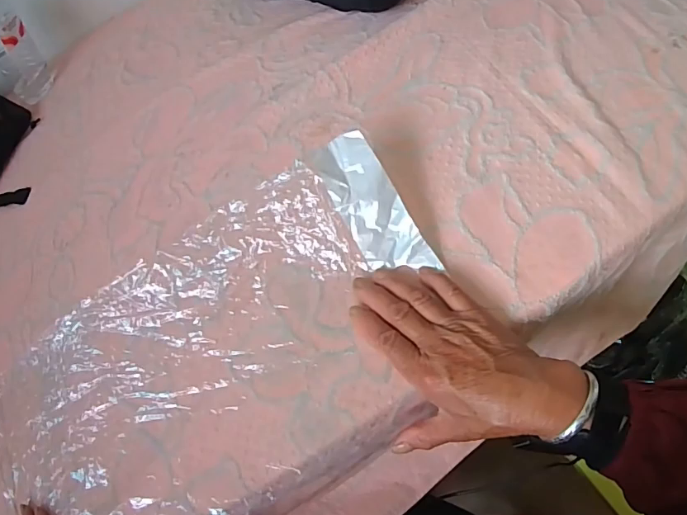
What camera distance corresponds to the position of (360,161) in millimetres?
410

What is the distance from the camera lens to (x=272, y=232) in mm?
416

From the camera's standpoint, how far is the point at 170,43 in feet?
2.131

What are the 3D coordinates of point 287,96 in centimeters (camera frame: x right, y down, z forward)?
(-6.8, -16.9, 52.8)

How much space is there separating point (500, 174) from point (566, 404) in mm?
214

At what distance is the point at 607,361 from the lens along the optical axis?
2.192 feet

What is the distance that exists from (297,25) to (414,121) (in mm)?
243

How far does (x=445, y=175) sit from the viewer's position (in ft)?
1.436

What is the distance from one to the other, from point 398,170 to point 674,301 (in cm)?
54.5

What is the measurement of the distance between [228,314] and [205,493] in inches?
5.67

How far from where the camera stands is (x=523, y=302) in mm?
366

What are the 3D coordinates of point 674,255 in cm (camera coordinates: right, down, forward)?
(34.1, -0.2, 44.6)

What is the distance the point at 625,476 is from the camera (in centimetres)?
28.4

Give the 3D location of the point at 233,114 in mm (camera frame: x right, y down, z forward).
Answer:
(-128, -151, 535)

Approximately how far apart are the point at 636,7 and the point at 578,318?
0.406m

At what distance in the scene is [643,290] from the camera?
477mm

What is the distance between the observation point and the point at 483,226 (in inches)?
15.89
